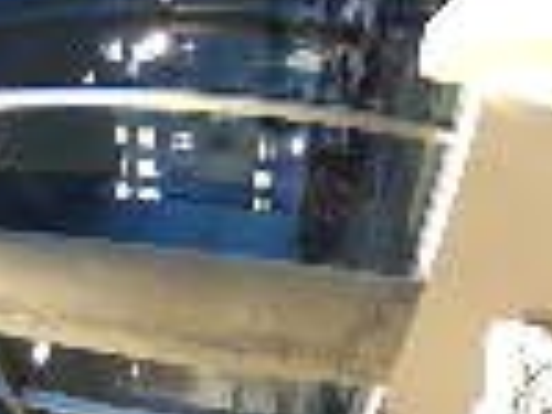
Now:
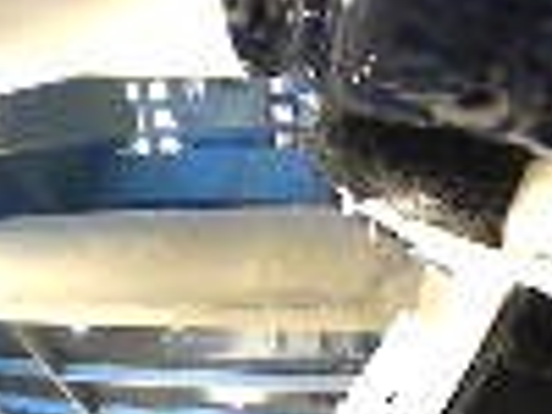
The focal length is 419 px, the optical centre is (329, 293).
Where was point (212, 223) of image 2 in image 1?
[204, 264]
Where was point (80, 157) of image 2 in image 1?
[76, 186]
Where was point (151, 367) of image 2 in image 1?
[107, 404]
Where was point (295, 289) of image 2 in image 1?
[275, 335]
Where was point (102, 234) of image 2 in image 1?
[97, 258]
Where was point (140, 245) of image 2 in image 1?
[132, 275]
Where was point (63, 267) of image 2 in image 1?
[53, 284]
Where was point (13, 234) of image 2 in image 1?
[7, 244]
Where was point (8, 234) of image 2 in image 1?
[1, 243]
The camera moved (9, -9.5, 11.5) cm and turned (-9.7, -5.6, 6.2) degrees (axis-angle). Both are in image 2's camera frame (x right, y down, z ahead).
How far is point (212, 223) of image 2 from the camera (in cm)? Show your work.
Same point in image 1: (204, 264)
Lens distortion: small
Corrected for the turn = (204, 264) rotated by (9.7, 5.6, -6.2) degrees = (239, 205)
Shift in x = 239 - 212 = 27 px
Pixels from centre = 239 - 329 = -90 px
Depth = (focal length * move right - pixels from centre * move ahead) / shift = (419 * 9 - (-90) * 11.5) / 27 = (3771 - (-1035)) / 27 = 4806 / 27 = 178.0 cm
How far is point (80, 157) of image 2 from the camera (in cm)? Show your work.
Same point in image 1: (76, 186)
Lens distortion: too large to triangulate
Depth by eye ≈ 286.2 cm
